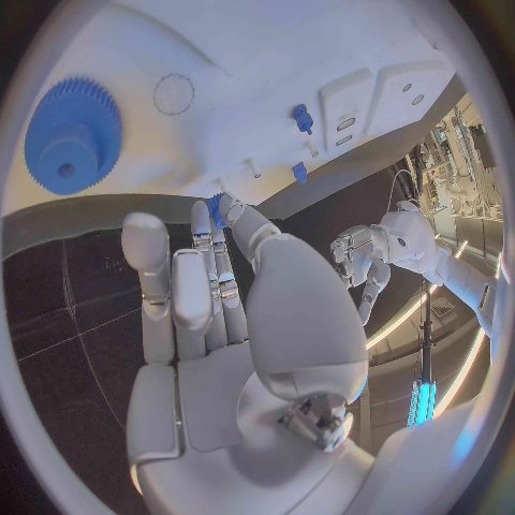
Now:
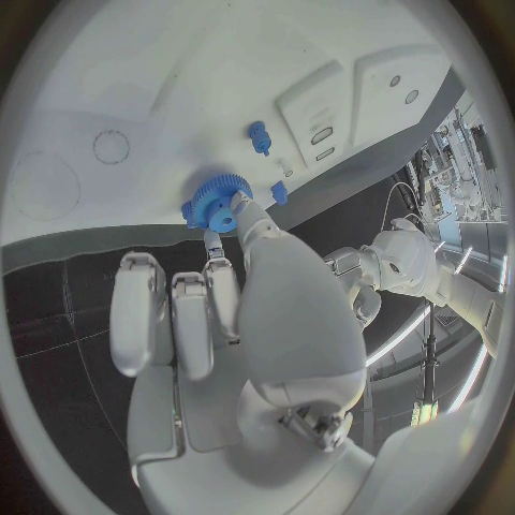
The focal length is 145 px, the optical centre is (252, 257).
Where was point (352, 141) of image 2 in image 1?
[366, 131]
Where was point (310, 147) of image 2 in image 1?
[335, 133]
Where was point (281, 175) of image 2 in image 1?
[307, 155]
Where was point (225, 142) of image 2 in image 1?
[273, 118]
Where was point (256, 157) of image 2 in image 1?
[295, 136]
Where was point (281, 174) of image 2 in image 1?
[308, 154]
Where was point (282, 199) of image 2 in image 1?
[303, 177]
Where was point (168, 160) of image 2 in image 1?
[222, 124]
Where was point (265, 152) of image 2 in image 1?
[308, 131]
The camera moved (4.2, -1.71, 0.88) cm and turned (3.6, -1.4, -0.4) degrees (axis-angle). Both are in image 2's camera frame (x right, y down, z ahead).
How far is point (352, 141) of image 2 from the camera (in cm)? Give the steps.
Match in image 1: (366, 131)
Lens distortion: too large to triangulate
Depth by eye ≈ 13.2 cm
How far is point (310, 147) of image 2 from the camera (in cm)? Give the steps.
Match in image 1: (335, 133)
Lens distortion: too large to triangulate
Depth by eye ≈ 12.7 cm
